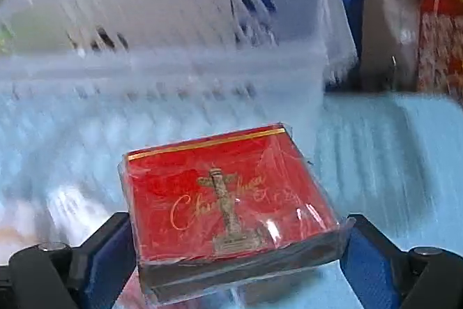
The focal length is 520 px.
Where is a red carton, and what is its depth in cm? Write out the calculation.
Location: (224, 210)
Edge pixels: (134, 230), (323, 194)
Size in the image = sqrt((323 - 134)^2 + (230 - 194)^2) = 192 px
Physical size ≈ 5.2 cm
Depth = focal length * physical size / size in the image = 520 * 5.2 / 192 = 14.1 cm
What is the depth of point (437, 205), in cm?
33.4
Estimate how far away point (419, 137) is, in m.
0.41
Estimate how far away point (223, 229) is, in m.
0.13
